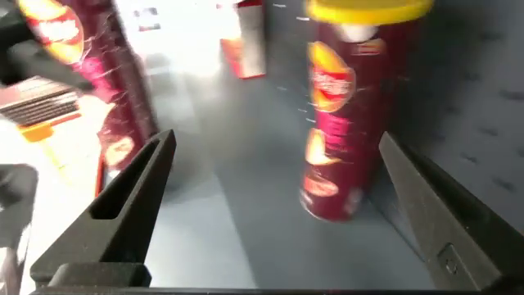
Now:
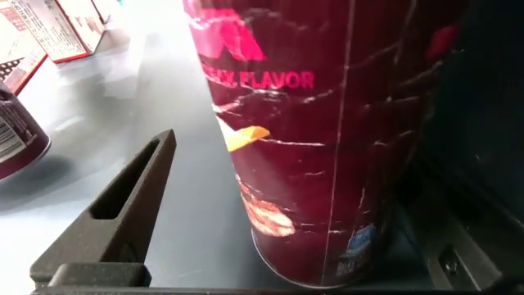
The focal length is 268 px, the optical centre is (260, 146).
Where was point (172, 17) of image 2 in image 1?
[194, 64]
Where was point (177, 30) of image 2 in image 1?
[204, 76]
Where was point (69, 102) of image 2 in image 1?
hidden
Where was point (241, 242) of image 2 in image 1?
[294, 203]
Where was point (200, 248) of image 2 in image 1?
[273, 208]
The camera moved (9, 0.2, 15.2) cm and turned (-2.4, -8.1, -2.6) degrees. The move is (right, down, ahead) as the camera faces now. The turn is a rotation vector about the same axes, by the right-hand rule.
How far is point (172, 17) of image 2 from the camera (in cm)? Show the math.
Match in image 1: (194, 64)
Lens distortion: small
Without the rotation = (194, 64) rotated by (2.4, 8.1, 2.6) degrees = (236, 52)
Disparity in x = 236 - 172 = 64 px
Pixels from centre = 236 - 260 = -24 px
Depth = (focal length * move right - pixels from centre * move ahead) / disparity = (268 * 9 - (-24) * 15.2) / 64 = (2412 - (-364.8)) / 64 = 2776.8 / 64 = 43.4 cm
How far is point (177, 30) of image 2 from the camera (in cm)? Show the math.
Match in image 1: (204, 76)
Lens distortion: small
Without the rotation = (204, 76) rotated by (2.4, 8.1, 2.6) degrees = (246, 64)
Disparity in x = 246 - 177 = 69 px
Pixels from centre = 246 - 260 = -14 px
Depth = (focal length * move right - pixels from centre * move ahead) / disparity = (268 * 9 - (-14) * 15.2) / 69 = (2412 - (-212.8)) / 69 = 2624.8 / 69 = 38.0 cm
